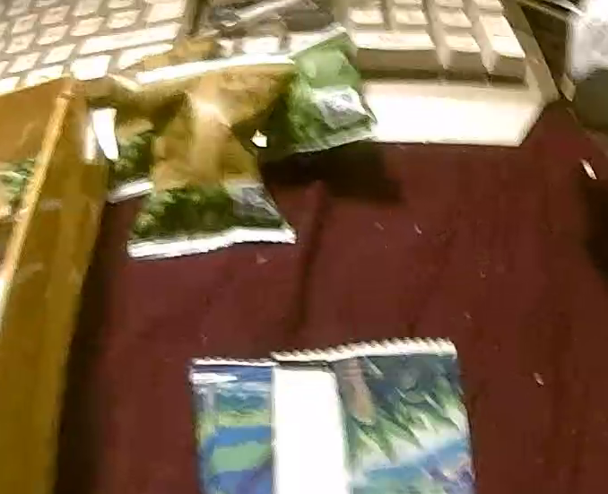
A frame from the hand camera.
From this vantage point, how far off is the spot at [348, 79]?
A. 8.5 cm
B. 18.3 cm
B
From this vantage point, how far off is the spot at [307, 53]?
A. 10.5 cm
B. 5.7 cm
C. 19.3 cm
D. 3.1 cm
C
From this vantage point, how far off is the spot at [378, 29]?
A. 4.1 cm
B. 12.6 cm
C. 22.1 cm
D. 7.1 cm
C
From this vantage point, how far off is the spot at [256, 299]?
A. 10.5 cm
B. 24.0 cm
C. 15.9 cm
C
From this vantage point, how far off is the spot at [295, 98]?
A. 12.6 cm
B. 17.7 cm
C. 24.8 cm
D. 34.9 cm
B
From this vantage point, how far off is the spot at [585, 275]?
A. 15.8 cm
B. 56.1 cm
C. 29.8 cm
A
